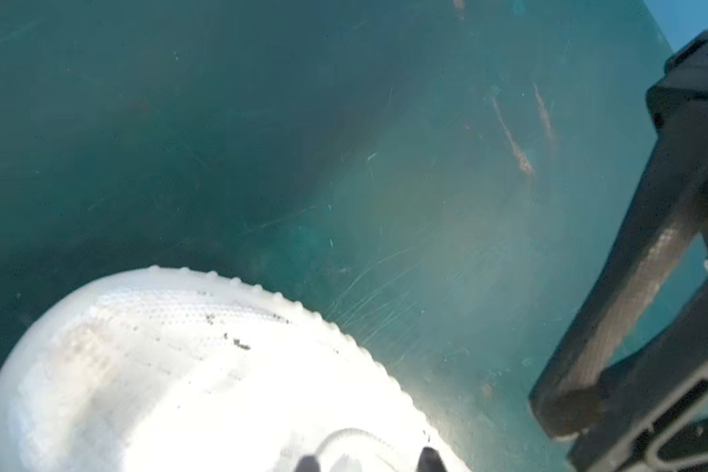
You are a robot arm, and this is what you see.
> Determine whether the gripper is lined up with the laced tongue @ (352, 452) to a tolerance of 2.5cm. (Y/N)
N
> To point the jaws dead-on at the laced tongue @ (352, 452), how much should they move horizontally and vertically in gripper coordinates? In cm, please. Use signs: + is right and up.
-0.4, -4.2
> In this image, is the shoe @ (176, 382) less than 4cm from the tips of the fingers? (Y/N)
N
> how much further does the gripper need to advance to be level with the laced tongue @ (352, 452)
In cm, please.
3.4
